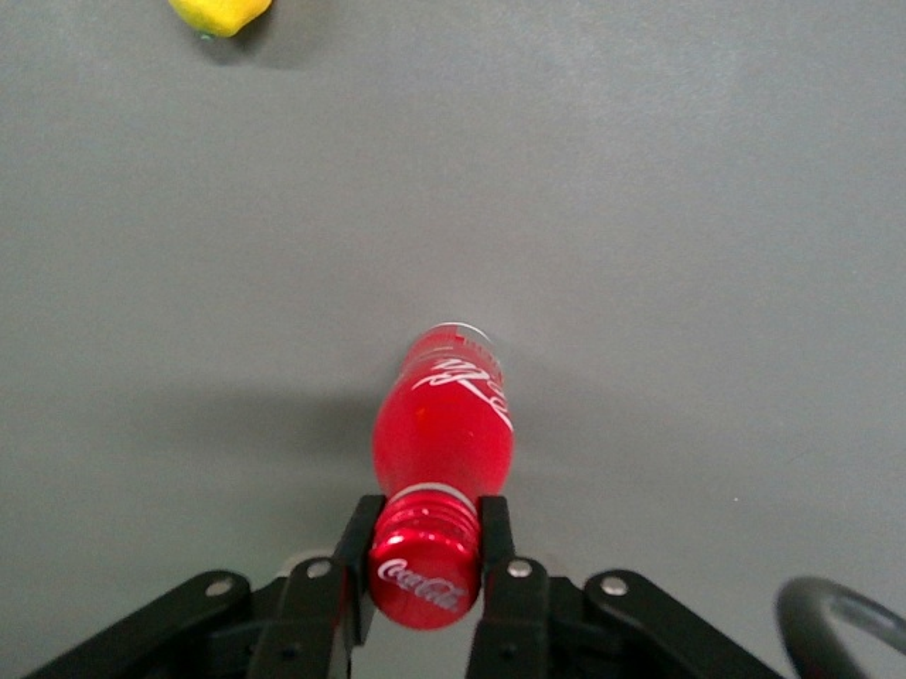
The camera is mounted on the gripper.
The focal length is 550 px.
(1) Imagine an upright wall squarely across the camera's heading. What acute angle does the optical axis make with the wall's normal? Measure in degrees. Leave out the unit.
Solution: 78
